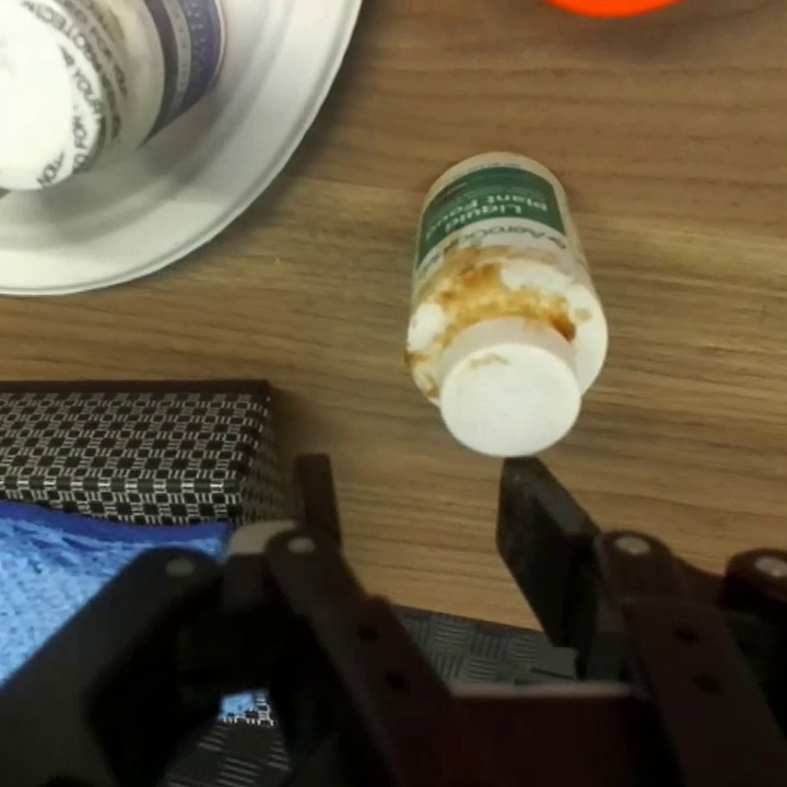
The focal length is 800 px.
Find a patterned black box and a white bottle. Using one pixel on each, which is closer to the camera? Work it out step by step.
Patterned black box: at (126, 451), depth ≈ 24.5 cm
White bottle: at (505, 337), depth ≈ 15.3 cm
Depths: 15.3 < 24.5
Closer to the camera: white bottle
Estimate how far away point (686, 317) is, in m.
0.239
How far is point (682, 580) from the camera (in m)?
0.116
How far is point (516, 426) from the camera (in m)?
0.158
